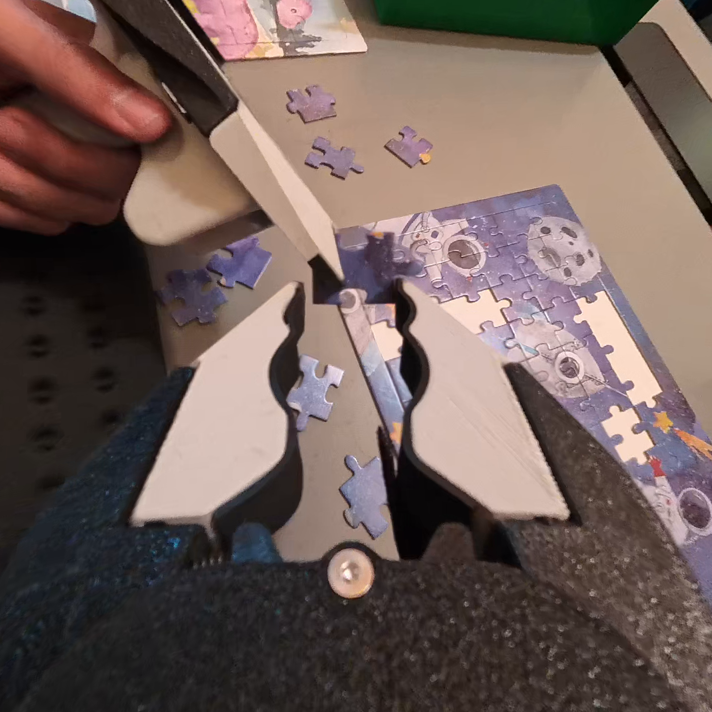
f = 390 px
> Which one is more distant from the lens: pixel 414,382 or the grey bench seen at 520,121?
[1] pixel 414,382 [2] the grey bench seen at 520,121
2
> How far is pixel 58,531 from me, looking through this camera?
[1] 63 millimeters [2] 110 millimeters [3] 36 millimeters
1
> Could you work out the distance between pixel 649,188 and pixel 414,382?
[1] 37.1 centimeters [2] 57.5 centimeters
1
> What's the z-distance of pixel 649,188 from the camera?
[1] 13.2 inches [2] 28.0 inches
1
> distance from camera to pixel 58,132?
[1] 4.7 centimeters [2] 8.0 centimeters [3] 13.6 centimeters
3
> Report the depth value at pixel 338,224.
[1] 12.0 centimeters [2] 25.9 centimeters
2
